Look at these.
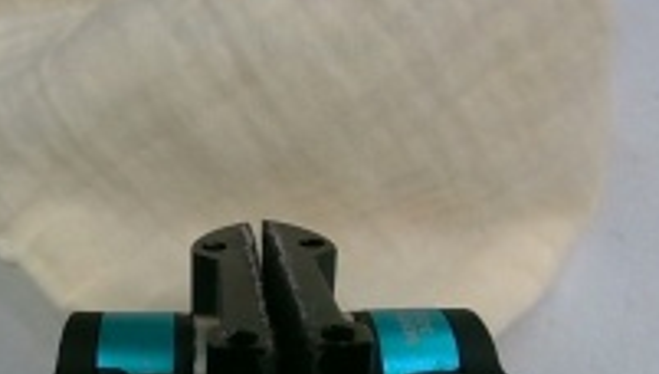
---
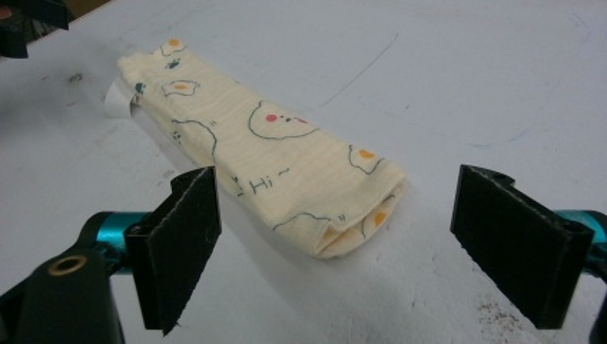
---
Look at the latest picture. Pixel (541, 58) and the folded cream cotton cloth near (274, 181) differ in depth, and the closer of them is the folded cream cotton cloth near (274, 181).
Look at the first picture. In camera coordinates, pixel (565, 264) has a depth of 156mm.
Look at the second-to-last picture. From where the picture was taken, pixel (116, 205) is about 150mm away.
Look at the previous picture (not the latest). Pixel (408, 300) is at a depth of 136mm.
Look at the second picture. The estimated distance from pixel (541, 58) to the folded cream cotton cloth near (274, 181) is 224mm.
